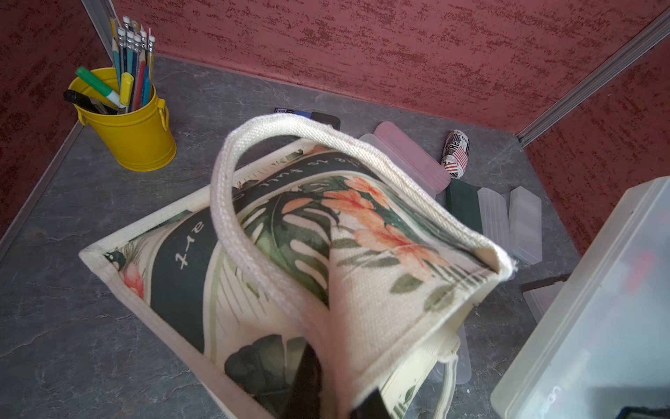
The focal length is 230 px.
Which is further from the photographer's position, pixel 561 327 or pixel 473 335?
pixel 473 335

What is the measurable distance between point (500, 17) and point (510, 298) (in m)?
0.572

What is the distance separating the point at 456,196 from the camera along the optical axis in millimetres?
552

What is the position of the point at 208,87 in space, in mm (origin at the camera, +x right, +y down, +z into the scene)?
(-279, -254, 528)

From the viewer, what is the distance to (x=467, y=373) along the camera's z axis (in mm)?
393

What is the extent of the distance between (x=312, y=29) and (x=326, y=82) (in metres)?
0.126

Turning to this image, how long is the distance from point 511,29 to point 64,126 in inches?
37.39

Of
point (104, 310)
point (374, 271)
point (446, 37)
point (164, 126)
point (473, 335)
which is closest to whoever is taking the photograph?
point (374, 271)

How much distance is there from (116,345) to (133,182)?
0.754 feet

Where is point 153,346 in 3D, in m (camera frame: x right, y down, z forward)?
(-0.231, 0.167, 0.303)

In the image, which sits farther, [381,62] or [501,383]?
[381,62]

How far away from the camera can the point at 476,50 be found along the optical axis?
22.79 inches

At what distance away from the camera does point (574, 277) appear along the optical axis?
0.548 ft

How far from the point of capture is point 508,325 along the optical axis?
1.502 feet

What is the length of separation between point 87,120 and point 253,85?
1.058ft

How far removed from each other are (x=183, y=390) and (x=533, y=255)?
2.264ft

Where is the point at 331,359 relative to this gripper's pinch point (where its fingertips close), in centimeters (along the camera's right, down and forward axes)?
(0.0, -0.5, -2.1)

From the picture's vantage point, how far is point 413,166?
0.567 m

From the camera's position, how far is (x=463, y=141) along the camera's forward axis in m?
0.631

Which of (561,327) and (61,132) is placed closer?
(561,327)

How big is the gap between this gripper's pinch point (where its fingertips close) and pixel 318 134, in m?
0.128

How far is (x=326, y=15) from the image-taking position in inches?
19.91

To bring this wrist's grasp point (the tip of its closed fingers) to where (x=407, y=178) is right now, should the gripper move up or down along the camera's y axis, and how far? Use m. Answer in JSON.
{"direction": "up", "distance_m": 0.068}

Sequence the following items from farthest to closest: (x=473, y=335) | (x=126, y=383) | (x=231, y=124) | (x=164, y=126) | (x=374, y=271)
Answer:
(x=231, y=124) → (x=473, y=335) → (x=164, y=126) → (x=126, y=383) → (x=374, y=271)

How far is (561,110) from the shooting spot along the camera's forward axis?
2.380 feet

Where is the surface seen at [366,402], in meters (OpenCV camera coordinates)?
(0.009, 0.047, 0.061)

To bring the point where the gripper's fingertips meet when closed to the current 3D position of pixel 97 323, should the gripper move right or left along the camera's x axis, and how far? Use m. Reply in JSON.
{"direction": "left", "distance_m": 0.299}
